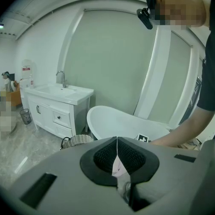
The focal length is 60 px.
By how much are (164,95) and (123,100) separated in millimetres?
859

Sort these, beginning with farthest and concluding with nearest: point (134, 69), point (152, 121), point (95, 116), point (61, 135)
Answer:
1. point (152, 121)
2. point (134, 69)
3. point (61, 135)
4. point (95, 116)

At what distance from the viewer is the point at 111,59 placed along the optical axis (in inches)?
37.03

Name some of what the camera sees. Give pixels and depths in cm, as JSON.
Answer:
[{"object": "basket", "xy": [78, 140], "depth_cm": 71.8}, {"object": "sink", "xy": [62, 91], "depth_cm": 95.1}]

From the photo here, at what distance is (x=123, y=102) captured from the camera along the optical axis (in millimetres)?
1186

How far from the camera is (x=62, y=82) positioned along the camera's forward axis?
46.00 inches

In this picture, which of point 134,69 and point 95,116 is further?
point 134,69

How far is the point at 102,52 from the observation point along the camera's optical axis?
35.88 inches

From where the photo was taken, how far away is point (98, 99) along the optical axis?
1226 mm

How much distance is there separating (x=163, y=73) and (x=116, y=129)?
3.925ft

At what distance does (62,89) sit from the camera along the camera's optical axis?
95.1 centimetres

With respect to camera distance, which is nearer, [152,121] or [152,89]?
[152,89]

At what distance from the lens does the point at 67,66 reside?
41.77 inches

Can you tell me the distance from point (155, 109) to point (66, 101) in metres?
1.528

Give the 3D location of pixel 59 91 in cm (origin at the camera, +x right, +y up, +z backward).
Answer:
(-80.2, 25.2, -95.2)

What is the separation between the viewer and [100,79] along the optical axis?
108.9cm

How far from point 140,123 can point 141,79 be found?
31.23 inches

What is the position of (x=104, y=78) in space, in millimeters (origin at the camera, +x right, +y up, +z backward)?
(-56, 503, -1075)
